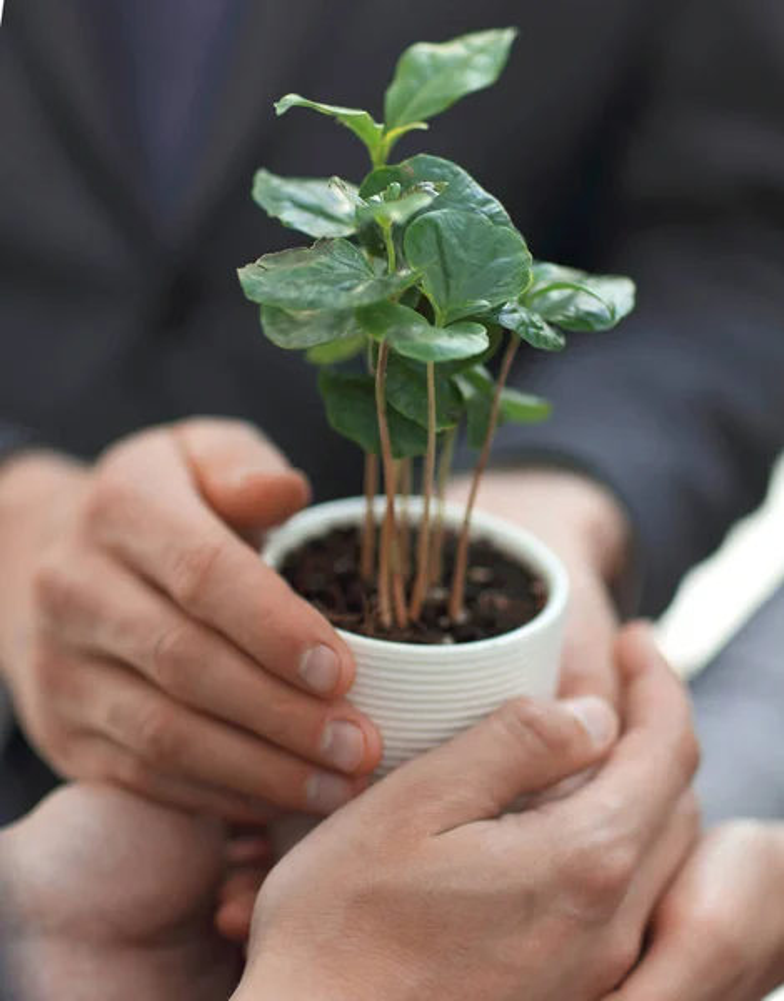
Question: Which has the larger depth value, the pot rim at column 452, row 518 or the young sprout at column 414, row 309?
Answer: the pot rim

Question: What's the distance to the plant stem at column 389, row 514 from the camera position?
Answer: 40.3 cm

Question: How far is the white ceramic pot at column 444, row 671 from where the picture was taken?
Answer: 38.8 cm

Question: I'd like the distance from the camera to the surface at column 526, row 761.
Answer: 39.0 cm

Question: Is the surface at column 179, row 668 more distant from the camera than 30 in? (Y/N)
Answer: N

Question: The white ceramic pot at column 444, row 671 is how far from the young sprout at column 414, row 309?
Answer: 8.9 cm

